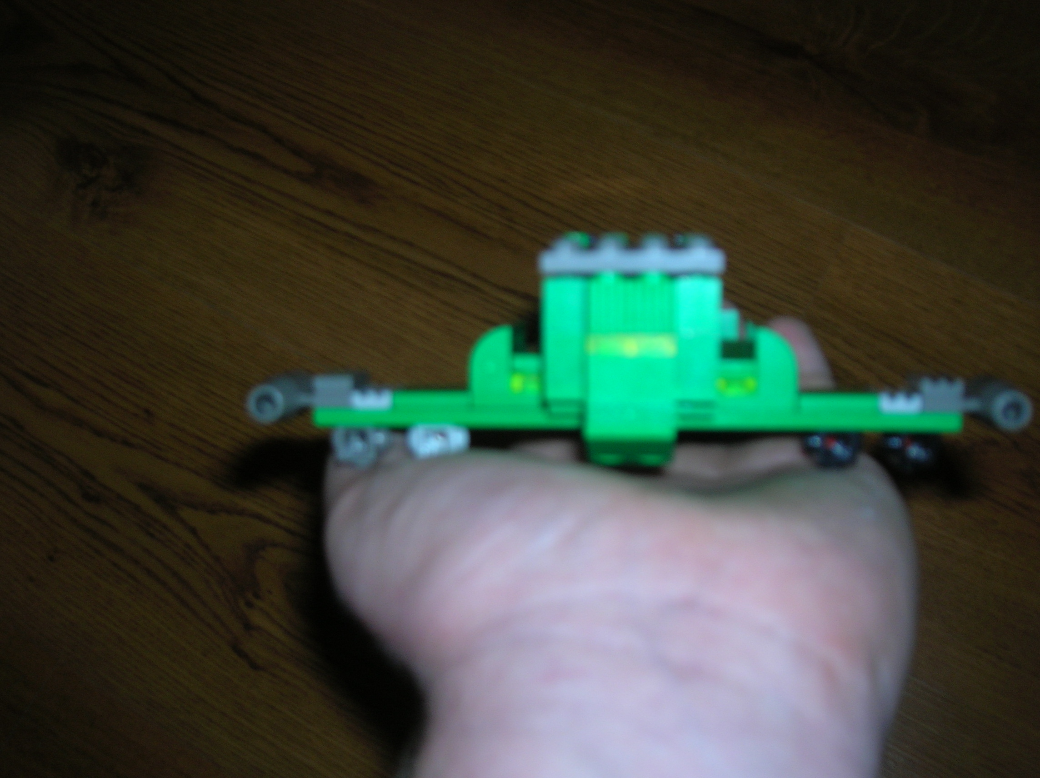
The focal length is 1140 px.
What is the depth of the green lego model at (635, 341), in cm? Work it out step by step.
Opposite edges: (249, 391), (1032, 401)
Real span ≈ 16.5 cm
Span in pixels = sqrt((1032 - 249)^2 + (401 - 391)^2) = 783 px
Distance = focal length * real span / span in pixels = 1140 * 16.5 / 783 = 24.0 cm
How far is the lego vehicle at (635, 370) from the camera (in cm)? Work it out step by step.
Opposite edges: (249, 394), (1030, 403)
Real span ≈ 16.5 cm
Span in pixels = sqrt((1030 - 249)^2 + (403 - 394)^2) = 781 px
Distance = focal length * real span / span in pixels = 1140 * 16.5 / 781 = 24.1 cm
